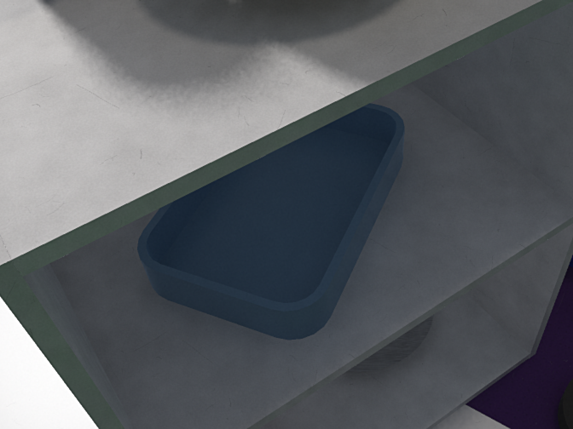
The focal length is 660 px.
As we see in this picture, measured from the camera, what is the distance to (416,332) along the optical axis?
0.730 m

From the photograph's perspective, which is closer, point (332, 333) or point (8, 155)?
point (8, 155)

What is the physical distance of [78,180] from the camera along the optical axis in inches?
10.74

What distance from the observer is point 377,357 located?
716 mm

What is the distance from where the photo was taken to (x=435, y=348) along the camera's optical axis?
28.67 inches

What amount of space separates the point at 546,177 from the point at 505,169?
3.6 cm

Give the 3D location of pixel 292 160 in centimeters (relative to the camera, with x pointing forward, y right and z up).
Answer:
(60.4, 0.6, 5.0)

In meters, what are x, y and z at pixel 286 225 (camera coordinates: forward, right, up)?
(0.553, 0.000, -0.009)

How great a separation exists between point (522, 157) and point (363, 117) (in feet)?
0.473

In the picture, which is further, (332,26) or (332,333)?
(332,333)

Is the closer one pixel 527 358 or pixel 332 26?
pixel 332 26

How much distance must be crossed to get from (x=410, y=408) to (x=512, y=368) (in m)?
0.123

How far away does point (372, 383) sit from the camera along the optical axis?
0.708 m

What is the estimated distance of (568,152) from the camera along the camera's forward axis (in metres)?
0.519

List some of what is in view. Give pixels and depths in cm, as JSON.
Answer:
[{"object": "tray", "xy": [279, 227], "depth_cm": 55.2}]

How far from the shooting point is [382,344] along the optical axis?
480mm

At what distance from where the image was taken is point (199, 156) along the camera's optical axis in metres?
0.275

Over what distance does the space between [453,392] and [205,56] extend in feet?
1.653
